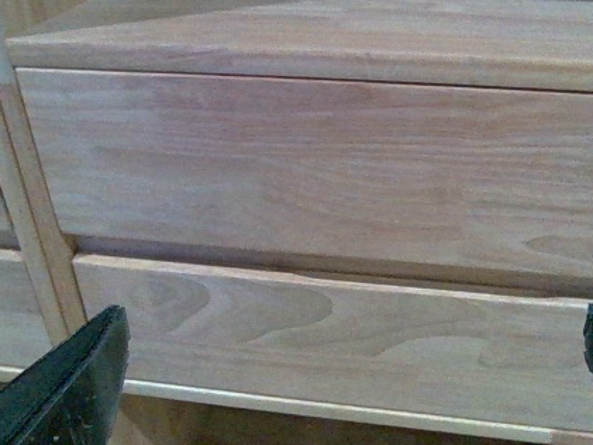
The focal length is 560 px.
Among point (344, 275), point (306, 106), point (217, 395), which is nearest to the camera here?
point (306, 106)

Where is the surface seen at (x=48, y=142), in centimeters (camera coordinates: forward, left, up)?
(39.3, 17.4, 5.6)

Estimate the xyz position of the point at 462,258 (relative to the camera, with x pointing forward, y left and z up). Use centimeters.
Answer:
(39.5, -11.7, -2.5)

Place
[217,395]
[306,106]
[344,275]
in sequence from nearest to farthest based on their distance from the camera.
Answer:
1. [306,106]
2. [344,275]
3. [217,395]

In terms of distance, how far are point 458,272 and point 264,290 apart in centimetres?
14.9

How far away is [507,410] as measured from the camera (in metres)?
0.476

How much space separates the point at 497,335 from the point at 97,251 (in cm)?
32.5

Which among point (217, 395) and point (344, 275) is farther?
point (217, 395)

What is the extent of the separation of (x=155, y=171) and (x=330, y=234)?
5.14 inches

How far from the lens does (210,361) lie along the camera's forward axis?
1.650 feet

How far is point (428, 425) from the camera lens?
0.501m

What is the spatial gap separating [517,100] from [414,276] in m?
0.156

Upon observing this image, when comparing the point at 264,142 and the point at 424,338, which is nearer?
the point at 264,142

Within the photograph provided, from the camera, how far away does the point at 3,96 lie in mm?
377

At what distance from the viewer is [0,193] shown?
432 mm

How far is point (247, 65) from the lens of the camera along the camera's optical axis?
1.110 ft

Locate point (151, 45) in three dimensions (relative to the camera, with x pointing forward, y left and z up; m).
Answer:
(0.345, 0.090, 0.110)

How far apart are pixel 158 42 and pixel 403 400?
13.89 inches

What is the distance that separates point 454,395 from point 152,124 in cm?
32.8

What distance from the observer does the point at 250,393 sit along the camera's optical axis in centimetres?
51.9

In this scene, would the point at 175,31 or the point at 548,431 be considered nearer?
the point at 175,31

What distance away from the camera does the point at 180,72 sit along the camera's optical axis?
0.348 m

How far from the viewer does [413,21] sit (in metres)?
0.389
